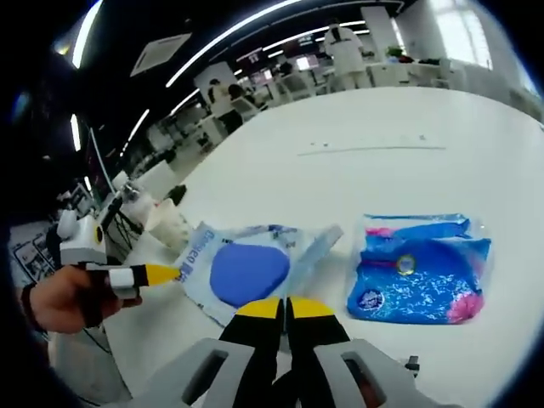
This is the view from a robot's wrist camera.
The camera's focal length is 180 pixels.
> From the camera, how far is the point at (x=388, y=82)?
179.3 centimeters
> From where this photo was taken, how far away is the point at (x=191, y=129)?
367.3 centimeters
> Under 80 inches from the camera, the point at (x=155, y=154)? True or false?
False
